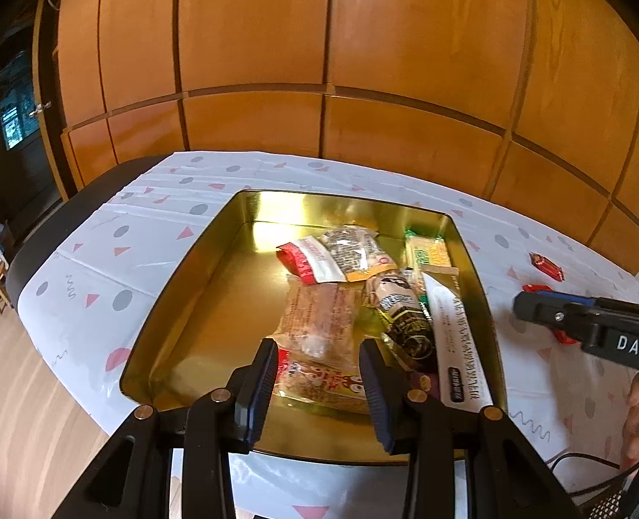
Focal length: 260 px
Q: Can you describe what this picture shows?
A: Black gripper jaws reach toward a shiny gold tray of assorted packaged snacks on a round table with a patterned cover, with curved wooden panelling behind it.
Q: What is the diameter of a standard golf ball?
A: A standard golf ball is about 43 mm in diameter.
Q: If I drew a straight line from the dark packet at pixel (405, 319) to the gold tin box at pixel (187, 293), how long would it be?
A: 8.1 inches.
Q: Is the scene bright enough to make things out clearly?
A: Yes, the scene is well lit and most things can be seen clearly.
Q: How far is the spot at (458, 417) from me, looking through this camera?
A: 2.5 inches.
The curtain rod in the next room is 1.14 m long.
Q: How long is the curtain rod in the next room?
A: The curtain rod in the next room is 1.14 m long.
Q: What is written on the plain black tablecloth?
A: The tablecloth isn't plain black; it's a pale cloth printed with small shapes such as triangles, dots and squiggles.
